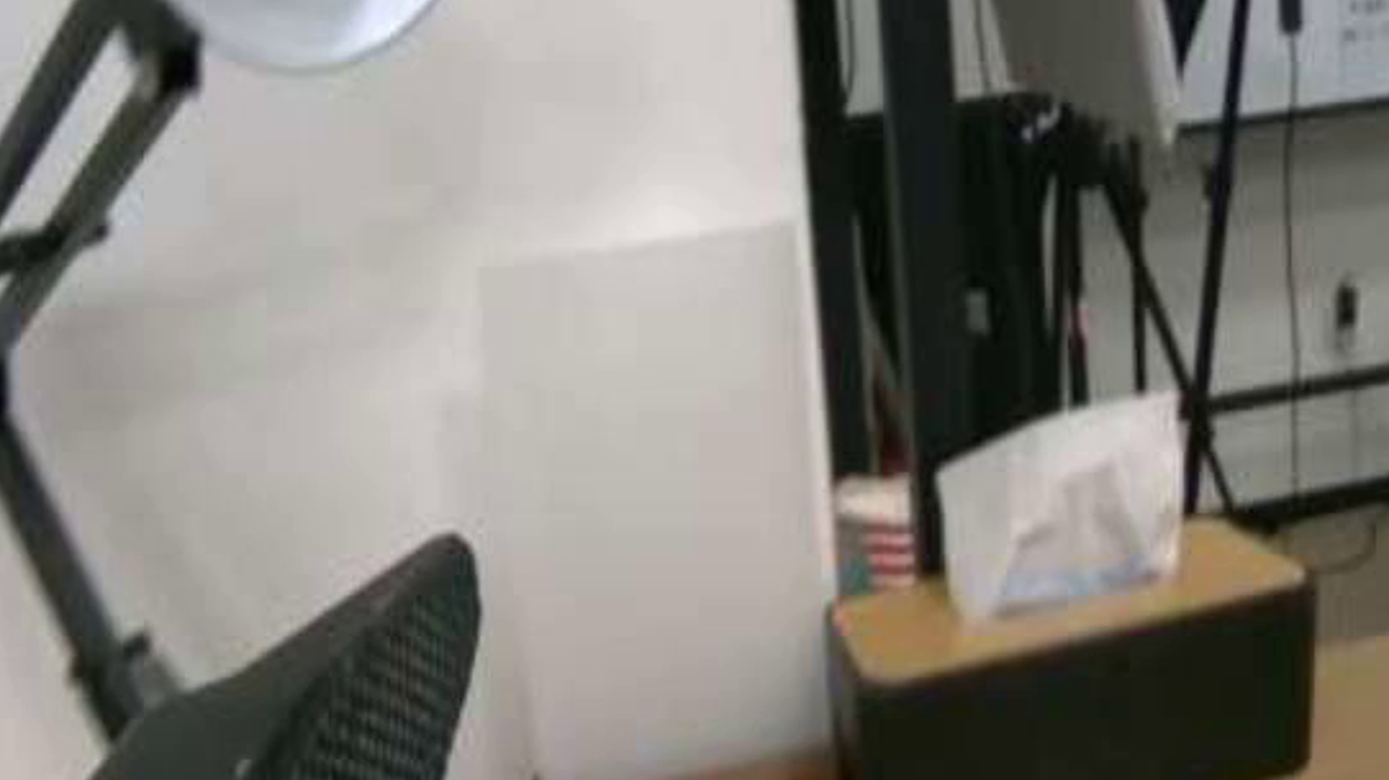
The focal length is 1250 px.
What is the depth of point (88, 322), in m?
0.580
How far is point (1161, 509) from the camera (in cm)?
62.6
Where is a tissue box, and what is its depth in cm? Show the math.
Location: (1015, 735)
Endpoints: (840, 750), (1313, 632)
Size in pixels = sqrt((1313 - 840)^2 + (750 - 632)^2) = 487 px
True size ≈ 23.1 cm
Distance from the camera = focal length * true size / size in pixels = 1250 * 23.1 / 487 = 59.3 cm
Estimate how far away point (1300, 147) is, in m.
2.838
